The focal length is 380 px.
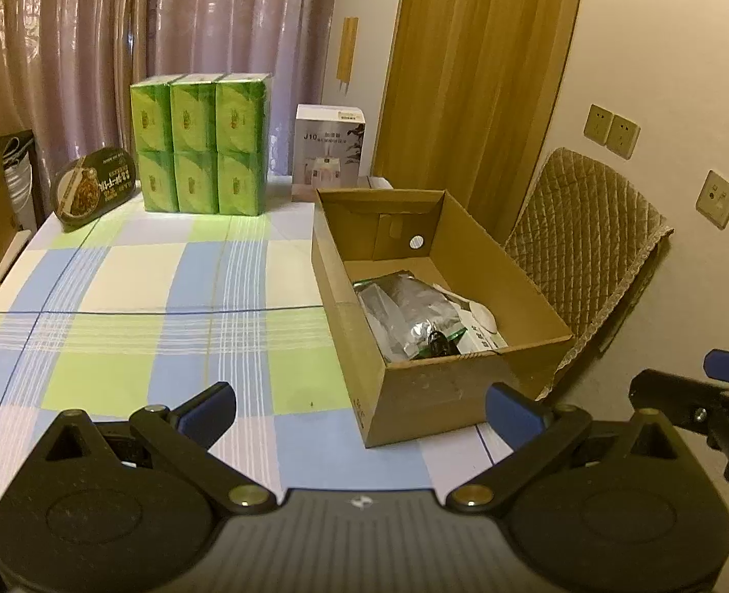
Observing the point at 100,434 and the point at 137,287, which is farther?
the point at 137,287

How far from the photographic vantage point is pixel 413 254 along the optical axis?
664 millimetres

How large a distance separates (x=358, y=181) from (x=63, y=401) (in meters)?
0.707

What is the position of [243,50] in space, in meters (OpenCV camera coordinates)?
(-0.474, -0.961, 1.231)

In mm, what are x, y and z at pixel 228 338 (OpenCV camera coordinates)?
(-173, 54, 470)

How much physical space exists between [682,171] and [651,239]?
0.167 meters

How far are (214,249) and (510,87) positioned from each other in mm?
873

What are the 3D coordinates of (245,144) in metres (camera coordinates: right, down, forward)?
(-0.203, -0.259, 0.599)

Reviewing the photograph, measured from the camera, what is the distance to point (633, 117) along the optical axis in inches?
24.46

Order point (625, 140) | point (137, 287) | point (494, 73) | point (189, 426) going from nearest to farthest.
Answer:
1. point (189, 426)
2. point (137, 287)
3. point (625, 140)
4. point (494, 73)

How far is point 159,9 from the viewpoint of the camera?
1.004 metres

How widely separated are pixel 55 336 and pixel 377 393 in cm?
44.4

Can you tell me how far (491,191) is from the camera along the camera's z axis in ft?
3.620

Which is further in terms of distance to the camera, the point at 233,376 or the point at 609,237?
the point at 609,237

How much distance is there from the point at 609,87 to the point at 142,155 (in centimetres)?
98.9

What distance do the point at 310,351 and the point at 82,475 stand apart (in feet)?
1.395

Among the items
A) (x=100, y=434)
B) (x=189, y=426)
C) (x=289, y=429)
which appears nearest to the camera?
(x=100, y=434)

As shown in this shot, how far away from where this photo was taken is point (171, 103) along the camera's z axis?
0.517 metres

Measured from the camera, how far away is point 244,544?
0.047 metres

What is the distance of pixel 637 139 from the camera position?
0.631m

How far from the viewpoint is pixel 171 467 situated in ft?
0.225

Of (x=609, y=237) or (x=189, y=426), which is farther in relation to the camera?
(x=609, y=237)

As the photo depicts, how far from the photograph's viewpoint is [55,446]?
0.211ft
